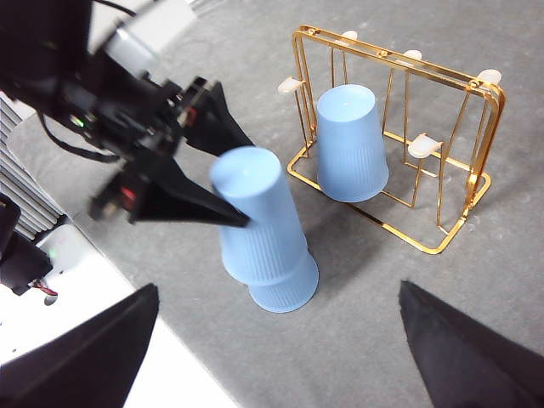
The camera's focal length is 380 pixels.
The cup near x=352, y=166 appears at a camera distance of 39.2 cm.
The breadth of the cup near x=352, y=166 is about 6.7 cm.
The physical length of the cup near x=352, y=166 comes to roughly 12.4 cm.
